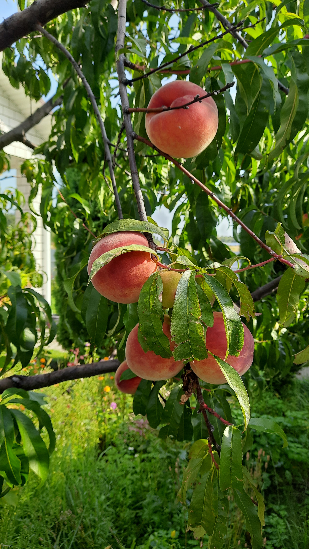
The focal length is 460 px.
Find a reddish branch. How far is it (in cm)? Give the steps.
Location: (215, 200)
Edge pixels: (134, 132), (293, 267)
Apparent size = √((293 − 134)² + (267 − 132)²) = 209 px
Real size ≈ 21.0 cm
Distance from the camera = focal length × real size ÷ apparent size = 460 × 21.0 ÷ 209 = 46.2 cm
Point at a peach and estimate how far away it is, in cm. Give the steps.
Location: (182, 121)
Edge pixels: (176, 80), (186, 157)
Apparent size = √((186 − 176)² + (157 − 80)²) = 78 px
Real size ≈ 8.2 cm
Distance from the camera = focal length × real size ÷ apparent size = 460 × 8.2 ÷ 78 = 48.4 cm
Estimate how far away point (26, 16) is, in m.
0.642
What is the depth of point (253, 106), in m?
0.541
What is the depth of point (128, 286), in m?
0.382
